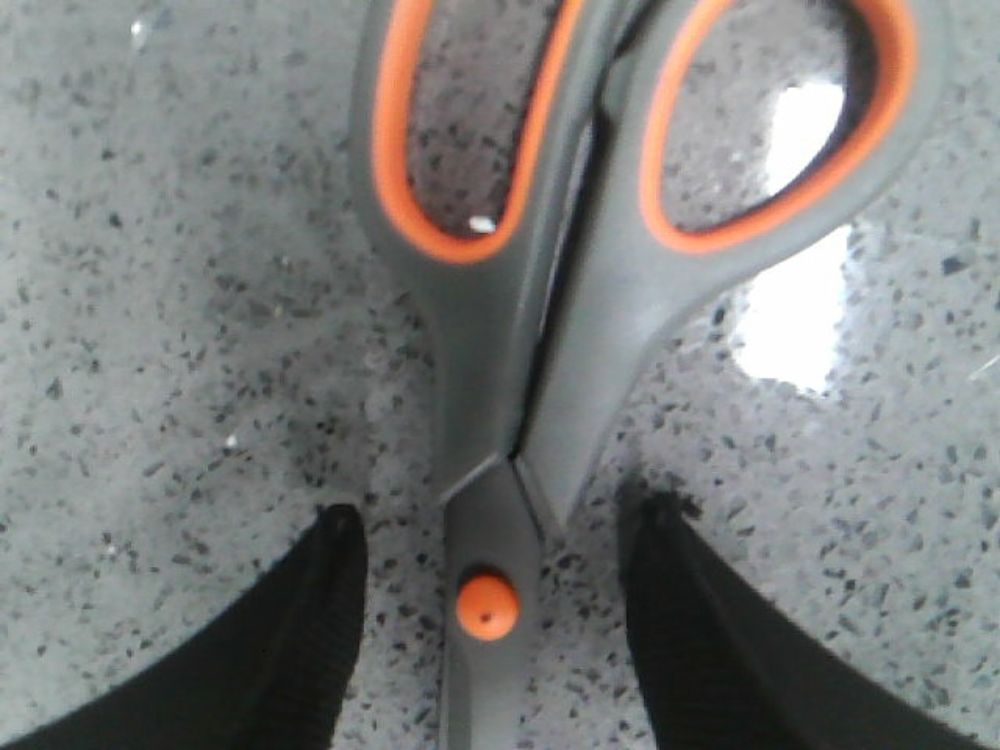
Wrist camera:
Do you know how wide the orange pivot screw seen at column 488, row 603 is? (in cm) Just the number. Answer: 1.0
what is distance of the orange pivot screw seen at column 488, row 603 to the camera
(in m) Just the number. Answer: 0.124
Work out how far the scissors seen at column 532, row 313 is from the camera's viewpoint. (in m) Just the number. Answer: 0.117
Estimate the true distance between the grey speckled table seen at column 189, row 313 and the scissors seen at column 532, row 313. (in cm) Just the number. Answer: 5.9
